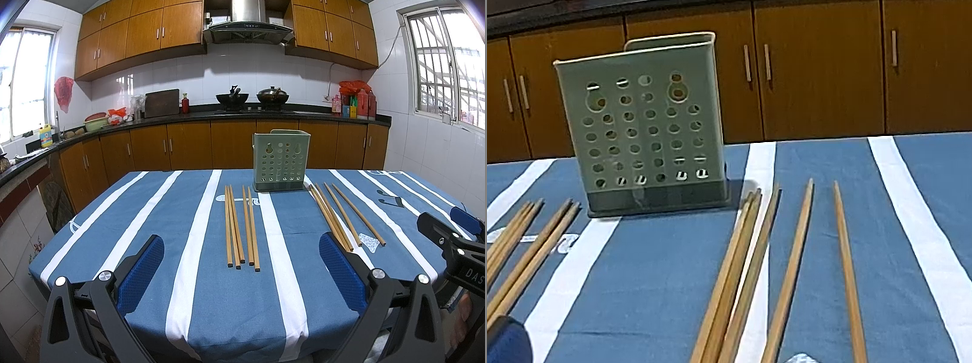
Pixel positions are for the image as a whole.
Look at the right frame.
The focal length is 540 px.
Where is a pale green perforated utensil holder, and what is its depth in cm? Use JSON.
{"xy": [646, 124], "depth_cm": 43.9}
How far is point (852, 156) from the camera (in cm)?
55.6
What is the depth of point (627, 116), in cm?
43.8
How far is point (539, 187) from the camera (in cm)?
54.6
